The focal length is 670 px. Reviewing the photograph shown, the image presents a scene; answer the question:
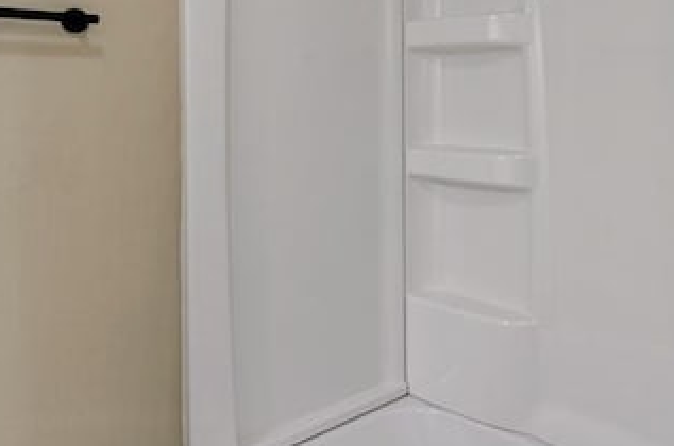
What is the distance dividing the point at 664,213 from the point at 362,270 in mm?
809

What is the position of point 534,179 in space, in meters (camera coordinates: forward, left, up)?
(1.60, -0.49, 0.11)

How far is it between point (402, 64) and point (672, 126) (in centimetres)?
78

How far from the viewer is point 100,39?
4.60 feet

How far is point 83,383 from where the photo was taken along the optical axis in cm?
146

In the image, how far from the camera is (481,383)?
176 centimetres

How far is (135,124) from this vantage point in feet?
4.79

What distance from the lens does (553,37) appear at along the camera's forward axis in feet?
4.99

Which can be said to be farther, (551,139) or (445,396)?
(445,396)

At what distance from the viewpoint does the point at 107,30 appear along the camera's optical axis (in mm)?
1406

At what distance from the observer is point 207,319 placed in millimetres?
1566

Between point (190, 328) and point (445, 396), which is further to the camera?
point (445, 396)

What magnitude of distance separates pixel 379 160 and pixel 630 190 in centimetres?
69

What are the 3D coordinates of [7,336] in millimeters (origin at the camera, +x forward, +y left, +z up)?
(1369, 590, -202)

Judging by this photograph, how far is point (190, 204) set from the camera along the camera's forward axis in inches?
59.8

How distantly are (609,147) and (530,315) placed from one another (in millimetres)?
474

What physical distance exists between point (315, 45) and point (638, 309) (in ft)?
3.29

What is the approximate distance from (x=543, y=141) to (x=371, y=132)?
1.57 feet

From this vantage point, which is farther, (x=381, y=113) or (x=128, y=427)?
(x=381, y=113)

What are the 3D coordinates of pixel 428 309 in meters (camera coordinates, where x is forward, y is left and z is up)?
(1.86, -0.26, -0.24)

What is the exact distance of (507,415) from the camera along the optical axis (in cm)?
171
